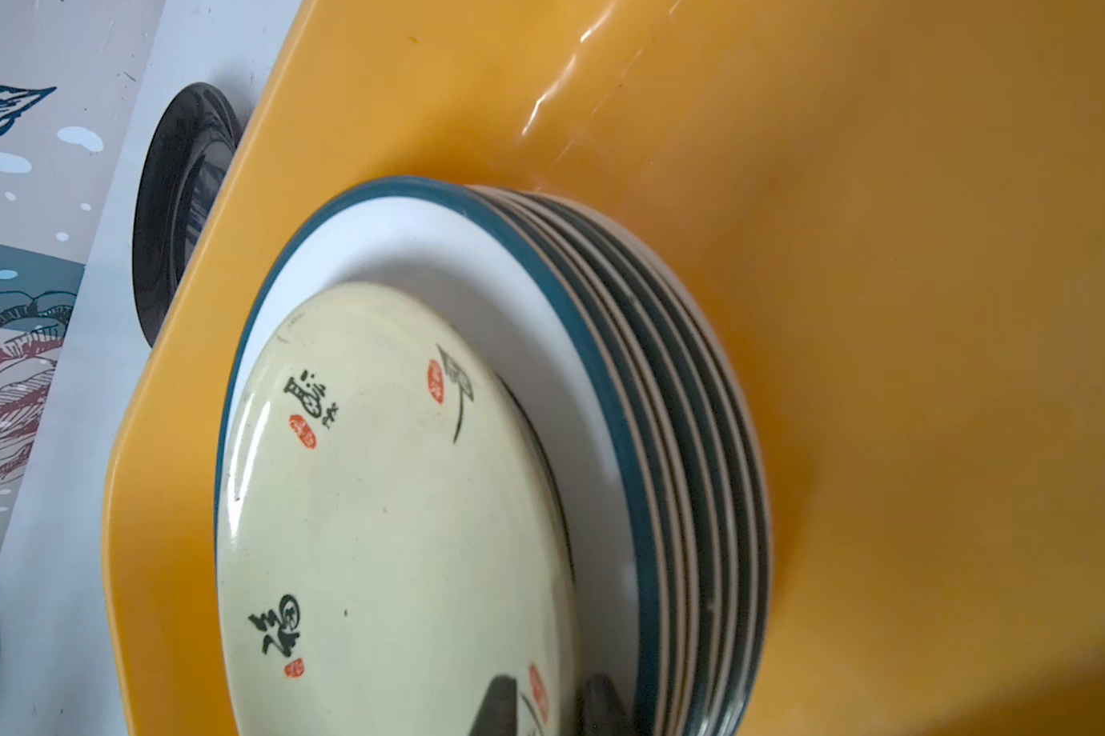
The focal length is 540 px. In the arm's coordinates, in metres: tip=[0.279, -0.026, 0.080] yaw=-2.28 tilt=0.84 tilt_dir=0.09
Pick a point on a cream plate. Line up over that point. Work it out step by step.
Cream plate: at (393, 573)
Where the gripper would land: (542, 700)
Gap right in the picture: about -0.063 m
Gap up in the picture: about 0.009 m
Picture right, in the arm's axes = (cos(yaw), sin(yaw)) = (cos(-2.28), sin(-2.28)) = (-0.651, -0.759)
Picture up, in the arm's axes = (-sin(yaw), cos(yaw)) = (0.759, -0.651)
Move = gap right * picture right + gap up * picture up = -0.063 * (-0.651, -0.759) + 0.009 * (0.759, -0.651) = (0.048, 0.042) m
Target = tip + move = (0.279, -0.026) + (0.048, 0.042) = (0.327, 0.016) m
Distance to move = sqrt(0.048^2 + 0.042^2) = 0.064 m
Lined up to begin with (within 0.02 m)? 0.064 >= 0.02, so no
